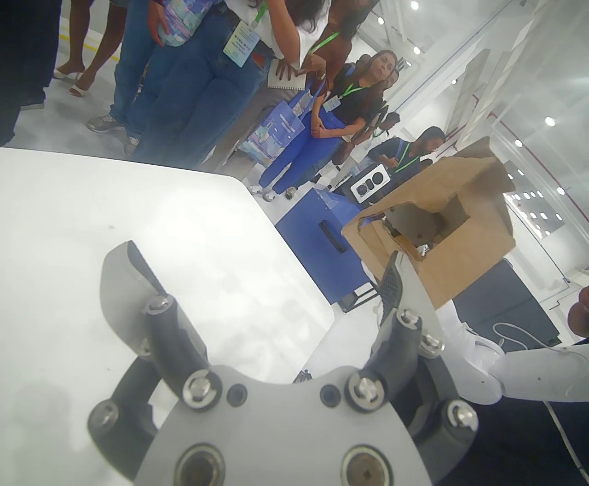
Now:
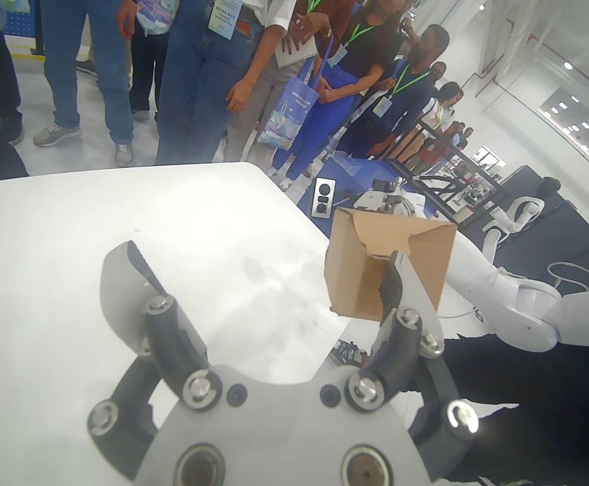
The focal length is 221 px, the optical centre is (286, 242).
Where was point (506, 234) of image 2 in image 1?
hidden
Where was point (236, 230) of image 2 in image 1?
[215, 243]
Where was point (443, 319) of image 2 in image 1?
hidden
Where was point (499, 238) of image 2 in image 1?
hidden
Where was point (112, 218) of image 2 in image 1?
[84, 209]
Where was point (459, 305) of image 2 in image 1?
hidden
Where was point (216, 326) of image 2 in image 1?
hidden
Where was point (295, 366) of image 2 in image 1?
hidden
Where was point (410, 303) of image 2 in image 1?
on the gripper
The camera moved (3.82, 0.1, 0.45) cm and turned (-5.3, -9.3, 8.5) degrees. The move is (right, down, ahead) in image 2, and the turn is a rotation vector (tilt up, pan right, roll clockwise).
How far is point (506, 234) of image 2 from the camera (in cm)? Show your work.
Same point in image 1: hidden, so can't triangulate
Depth ≈ 249.0 cm
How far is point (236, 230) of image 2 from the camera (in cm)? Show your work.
Same point in image 1: (215, 243)
Lens distortion: small
Without the rotation = (215, 243) rotated by (5.3, 9.3, -8.5) degrees = (252, 230)
Shift in x = 252 - 236 = 16 px
Pixels from centre = 252 - 286 = -34 px
Depth = (focal length × move right - pixels from centre × move ahead) / shift = (221 × 3.82 - (-34) × 0.45) / 16 = (844.22 - (-15.3)) / 16 = 859.52 / 16 = 53.7 cm
